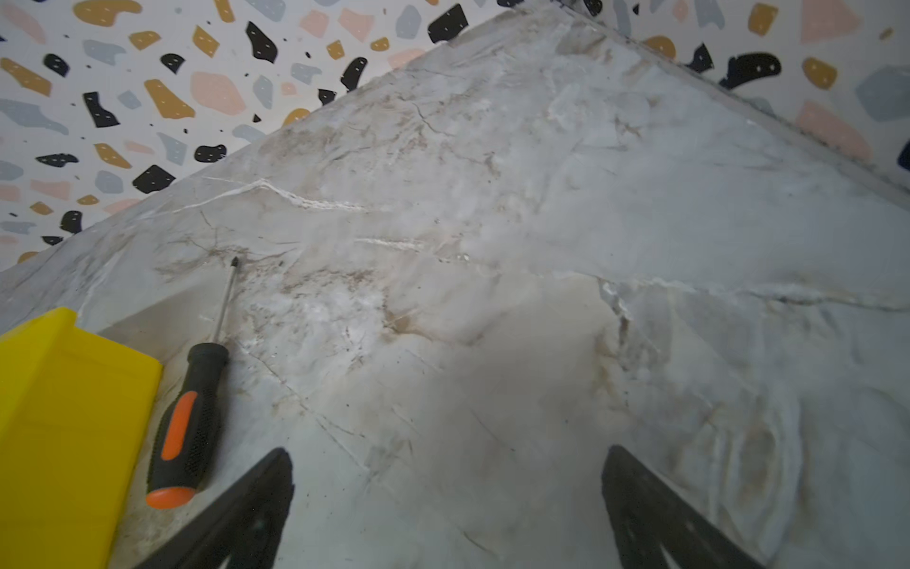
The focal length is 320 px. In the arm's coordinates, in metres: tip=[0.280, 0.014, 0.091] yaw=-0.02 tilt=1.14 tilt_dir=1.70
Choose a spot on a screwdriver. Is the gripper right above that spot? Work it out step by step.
Screwdriver: pixel (187, 427)
Spot straight below the gripper: (494, 492)
Gap right in the image: about -0.182 m
Gap up in the image: about 0.036 m
Image right, in the arm's axes = (cos(yaw), sin(yaw)) = (cos(-0.02), sin(-0.02)) = (1.000, -0.020)
Image up, in the arm's axes = (-sin(yaw), cos(yaw)) = (0.020, 1.000)
Move = gap right * image right + gap up * image up = -0.182 * (1.000, -0.020) + 0.036 * (0.020, 1.000) = (-0.181, 0.040) m
New position = tip + move = (0.280, 0.014) + (-0.181, 0.040) = (0.099, 0.054) m
Distance to move = sqrt((-0.181)^2 + 0.040^2) = 0.185 m
Lined up (within 0.02 m)? 0.185 >= 0.02, so no
